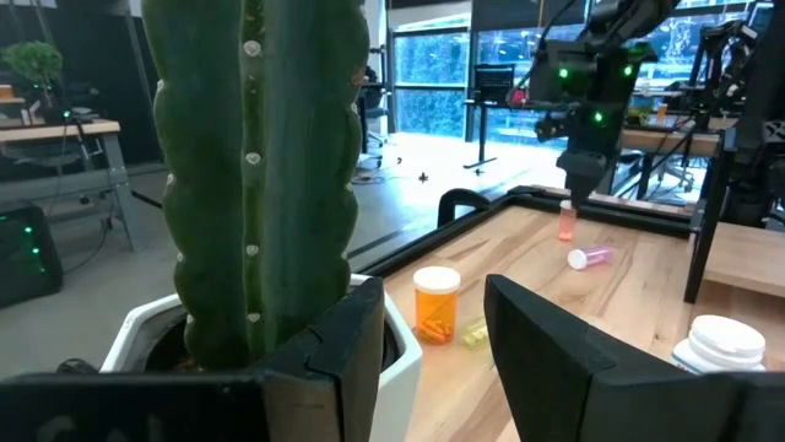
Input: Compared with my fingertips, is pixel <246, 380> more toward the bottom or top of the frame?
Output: Bottom
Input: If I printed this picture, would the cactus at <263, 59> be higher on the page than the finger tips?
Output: Yes
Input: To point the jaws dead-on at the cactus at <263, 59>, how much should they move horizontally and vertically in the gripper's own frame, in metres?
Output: Left by 0.047 m / up by 0.061 m
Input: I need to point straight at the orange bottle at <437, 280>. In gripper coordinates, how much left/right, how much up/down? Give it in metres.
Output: Right by 0.028 m / down by 0.125 m
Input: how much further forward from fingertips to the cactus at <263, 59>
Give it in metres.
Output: Approx. 0.021 m
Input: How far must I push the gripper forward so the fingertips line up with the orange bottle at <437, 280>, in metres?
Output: Approx. 0.244 m
